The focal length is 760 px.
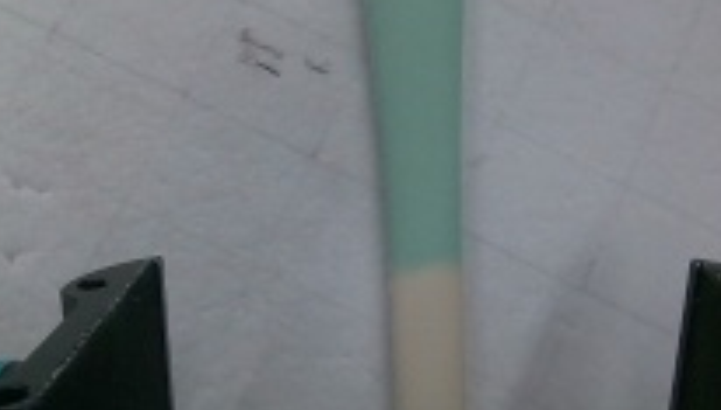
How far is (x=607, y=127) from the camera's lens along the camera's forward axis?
12.9 cm

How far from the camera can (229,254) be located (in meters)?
0.118

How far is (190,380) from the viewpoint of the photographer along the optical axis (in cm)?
11.2

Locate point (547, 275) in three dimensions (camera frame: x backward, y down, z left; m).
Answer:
(-0.122, 0.011, -0.030)

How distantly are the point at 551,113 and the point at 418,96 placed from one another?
0.90 inches

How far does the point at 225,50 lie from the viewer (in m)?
0.127

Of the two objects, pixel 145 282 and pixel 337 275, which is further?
pixel 337 275

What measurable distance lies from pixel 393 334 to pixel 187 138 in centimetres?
4.5

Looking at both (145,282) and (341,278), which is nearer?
(145,282)

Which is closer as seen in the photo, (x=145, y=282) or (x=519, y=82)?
(x=145, y=282)

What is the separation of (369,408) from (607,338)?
40 millimetres

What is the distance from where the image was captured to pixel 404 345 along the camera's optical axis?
11.7 centimetres

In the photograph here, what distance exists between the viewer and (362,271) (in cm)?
11.9

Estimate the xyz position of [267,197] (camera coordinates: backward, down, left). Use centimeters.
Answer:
(-12.1, -0.1, 1.5)

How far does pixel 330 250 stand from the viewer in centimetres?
11.9

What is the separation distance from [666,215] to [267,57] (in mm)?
71

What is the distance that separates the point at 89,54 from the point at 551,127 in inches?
3.01

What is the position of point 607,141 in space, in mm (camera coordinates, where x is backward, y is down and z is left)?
(-128, -10, -41)

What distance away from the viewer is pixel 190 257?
11.7 centimetres

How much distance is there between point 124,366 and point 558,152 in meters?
0.080

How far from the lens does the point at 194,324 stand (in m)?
0.115
